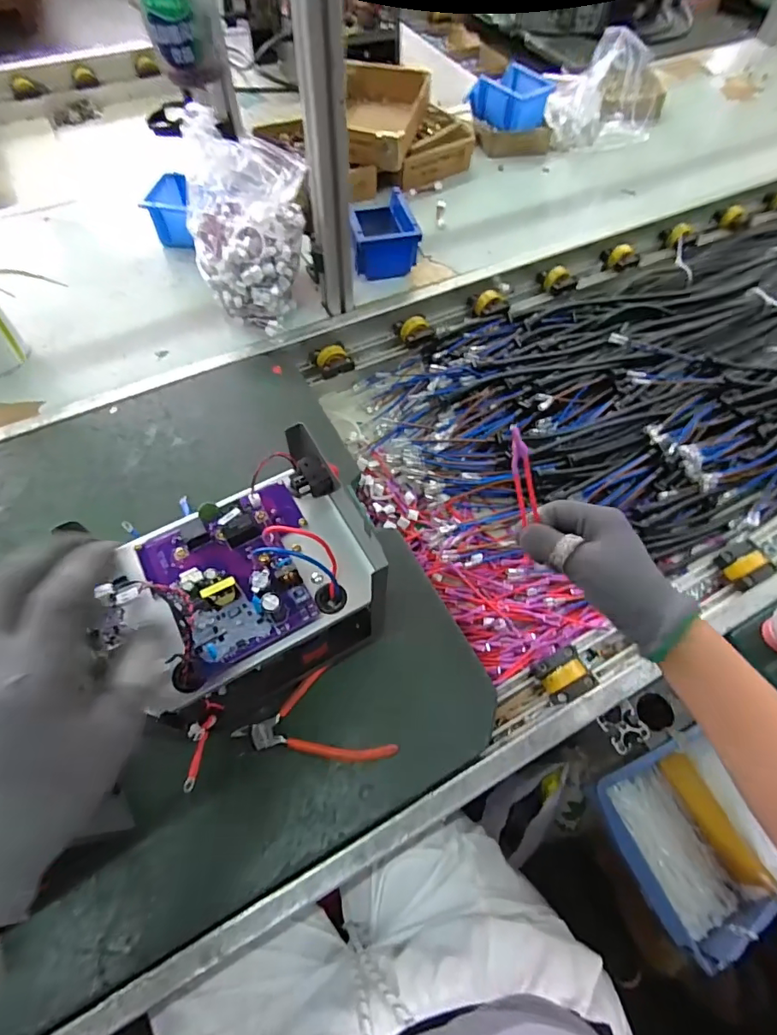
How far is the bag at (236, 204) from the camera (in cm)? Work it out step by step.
Edge pixels: (189, 104), (273, 333)
Actual size ≈ 33.7 cm
Size in the image = √((273 − 189)² + (333 − 104)²) = 244 px
Focal length ≈ 490 px
Distance = focal length × actual size ÷ size in the image = 490 × 33.7 ÷ 244 = 67.7 cm
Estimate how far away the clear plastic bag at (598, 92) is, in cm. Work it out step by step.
Edge pixels: (606, 30), (606, 147)
Actual size ≈ 23.3 cm
Size in the image = 147 − 30 = 117 px
Distance = focal length × actual size ÷ size in the image = 490 × 23.3 ÷ 117 = 97.6 cm
